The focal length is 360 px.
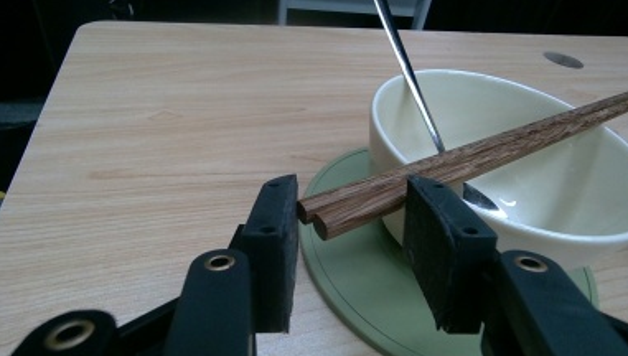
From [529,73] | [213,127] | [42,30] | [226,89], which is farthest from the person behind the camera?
[42,30]

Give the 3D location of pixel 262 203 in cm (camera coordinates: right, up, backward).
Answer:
(-1.2, -0.6, -8.6)

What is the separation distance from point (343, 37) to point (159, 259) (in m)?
0.330

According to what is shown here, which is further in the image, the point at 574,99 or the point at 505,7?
the point at 505,7

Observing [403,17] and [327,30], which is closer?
[327,30]

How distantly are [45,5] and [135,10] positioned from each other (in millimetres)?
569

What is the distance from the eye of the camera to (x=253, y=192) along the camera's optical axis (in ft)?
0.673

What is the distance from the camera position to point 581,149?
17.7cm

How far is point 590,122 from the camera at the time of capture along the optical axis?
0.563 ft

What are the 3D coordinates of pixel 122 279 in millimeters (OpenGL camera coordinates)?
(-84, -44, -155)

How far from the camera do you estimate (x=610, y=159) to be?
16.4 centimetres

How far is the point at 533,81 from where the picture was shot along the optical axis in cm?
38.7

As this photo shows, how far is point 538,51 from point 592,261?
1.440ft

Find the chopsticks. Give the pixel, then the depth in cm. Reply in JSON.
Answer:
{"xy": [462, 157], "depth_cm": 13.0}

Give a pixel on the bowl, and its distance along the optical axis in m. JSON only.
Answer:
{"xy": [561, 187], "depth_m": 0.182}

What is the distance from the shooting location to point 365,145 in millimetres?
254

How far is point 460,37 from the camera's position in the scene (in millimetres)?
467

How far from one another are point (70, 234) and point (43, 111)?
0.376 ft

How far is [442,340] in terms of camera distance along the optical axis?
14.9cm
